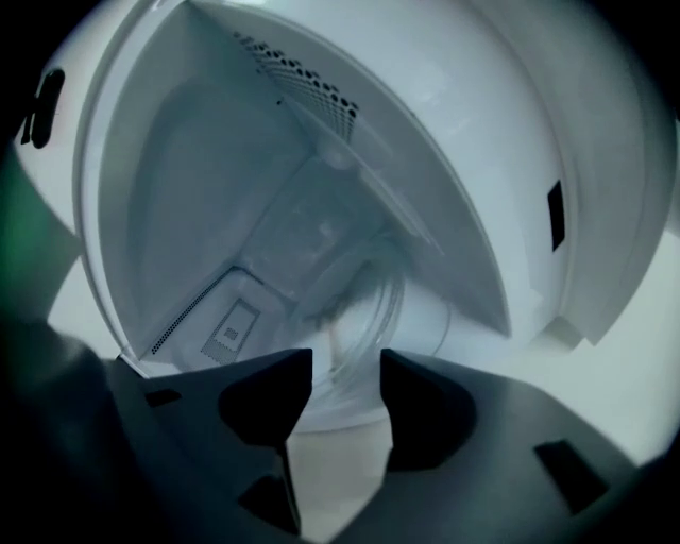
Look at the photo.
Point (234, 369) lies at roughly 53 mm from the camera.
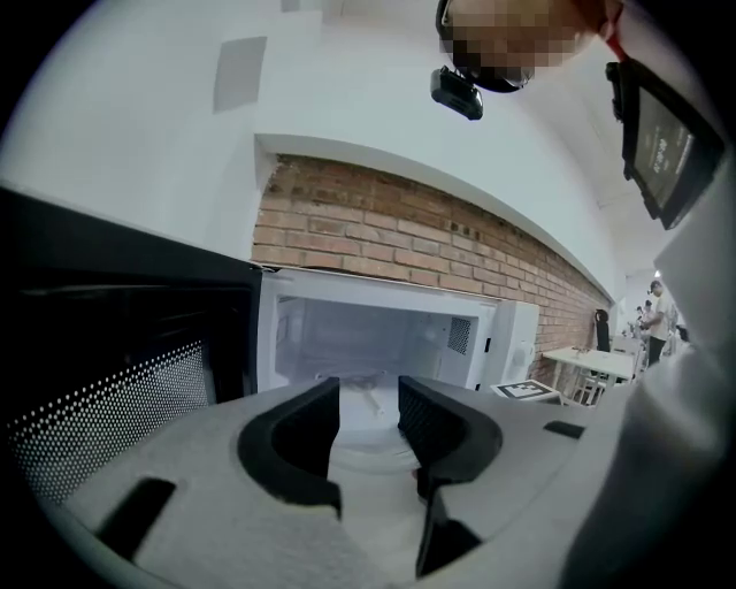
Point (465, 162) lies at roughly 469 mm from the camera.
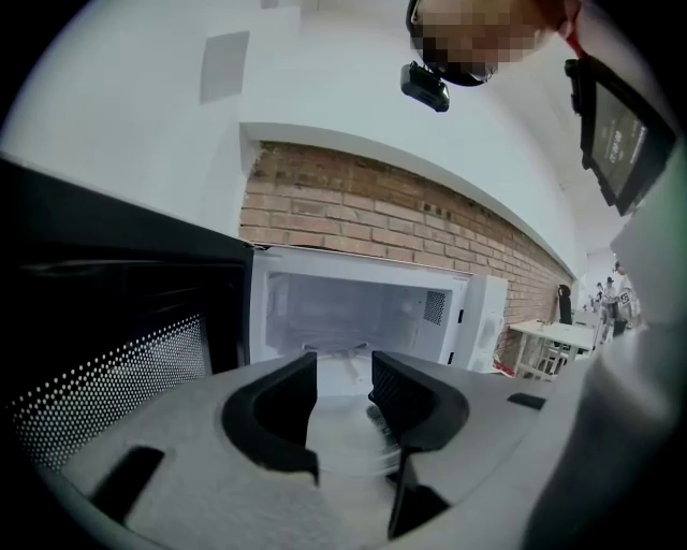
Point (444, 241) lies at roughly 662 mm from the camera.
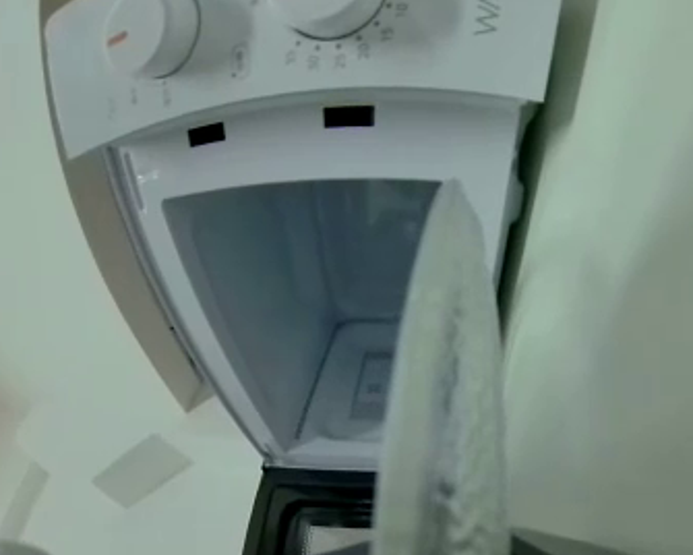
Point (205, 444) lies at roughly 672 mm from the camera.
